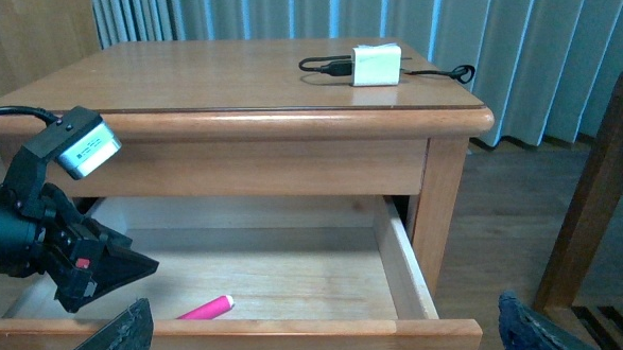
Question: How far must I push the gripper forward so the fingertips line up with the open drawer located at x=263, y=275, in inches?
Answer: roughly 12.4 inches

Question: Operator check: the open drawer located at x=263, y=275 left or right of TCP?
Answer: left

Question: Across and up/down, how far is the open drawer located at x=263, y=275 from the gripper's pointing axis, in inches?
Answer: 1.3 inches to the left and 9.4 inches down

